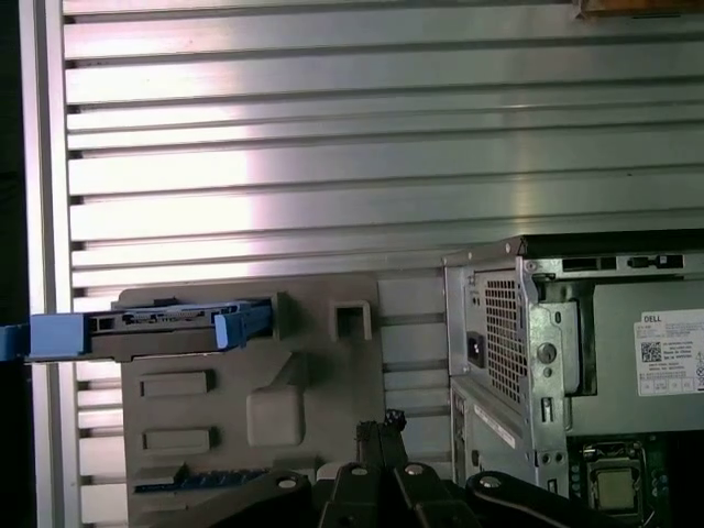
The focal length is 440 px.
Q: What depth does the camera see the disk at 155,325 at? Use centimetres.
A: Maybe 21.6 cm.
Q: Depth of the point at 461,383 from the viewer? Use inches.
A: 13.3 in.
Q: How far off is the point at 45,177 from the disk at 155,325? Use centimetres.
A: Roughly 24.9 cm in a straight line.
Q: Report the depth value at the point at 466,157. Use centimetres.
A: Roughly 37.8 cm from the viewpoint.
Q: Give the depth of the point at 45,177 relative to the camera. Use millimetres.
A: 369 mm, roughly.
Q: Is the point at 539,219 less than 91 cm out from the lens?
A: yes
